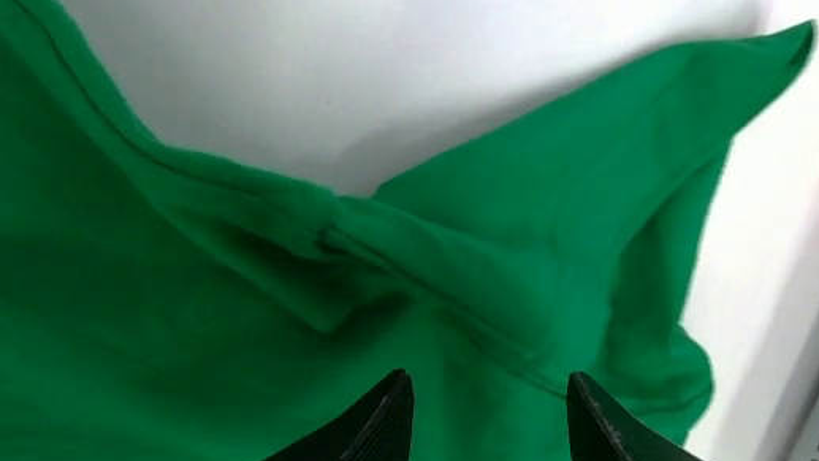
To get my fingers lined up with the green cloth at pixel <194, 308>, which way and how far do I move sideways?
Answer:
The left/right displacement of the green cloth at pixel <194, 308> relative to the tool tip is 6.6 centimetres to the left.
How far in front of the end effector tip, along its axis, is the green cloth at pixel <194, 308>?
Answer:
Along the gripper's pointing direction, the green cloth at pixel <194, 308> lies ahead of the fingertips by 0.7 centimetres.
